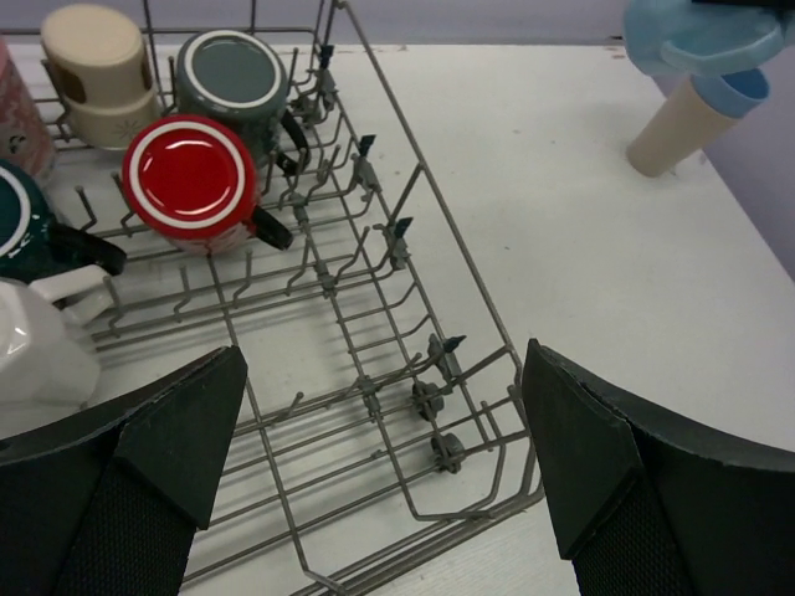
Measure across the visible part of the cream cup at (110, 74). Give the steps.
Physical size ≈ 6.7 cm
Edge pixels: (56, 87), (148, 65)
Size in the image = √((148 - 56)² + (87 - 65)²) = 95 px
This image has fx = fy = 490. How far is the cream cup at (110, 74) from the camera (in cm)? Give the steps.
Depth = focal length × physical size / size in the image = 490 × 6.7 / 95 = 34.6 cm
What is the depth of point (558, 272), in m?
0.560
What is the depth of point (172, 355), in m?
0.396
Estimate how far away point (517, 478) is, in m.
0.438
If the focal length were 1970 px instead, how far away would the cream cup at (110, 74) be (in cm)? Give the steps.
Depth = focal length × physical size / size in the image = 1970 × 6.7 / 95 = 138.9 cm
